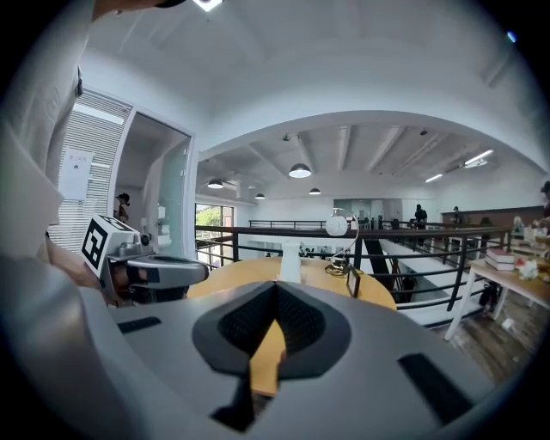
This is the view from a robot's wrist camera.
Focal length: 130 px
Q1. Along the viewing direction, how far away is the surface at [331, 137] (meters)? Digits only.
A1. 3.322

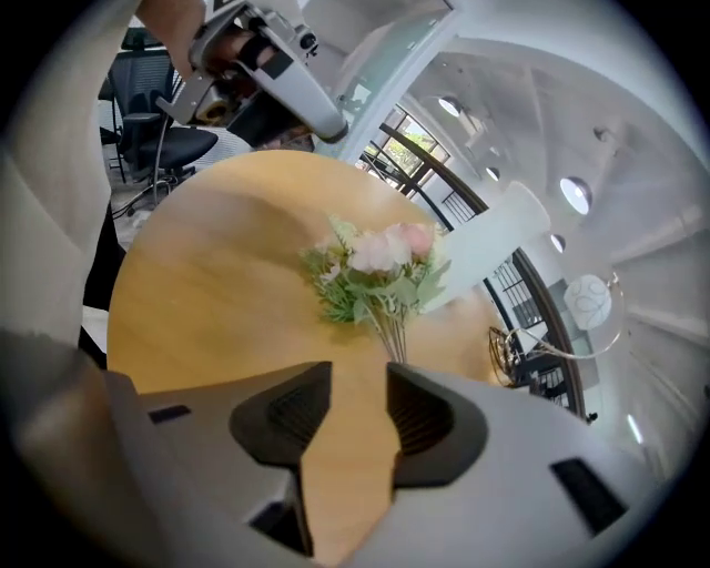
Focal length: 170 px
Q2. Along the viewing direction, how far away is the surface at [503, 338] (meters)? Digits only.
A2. 0.388

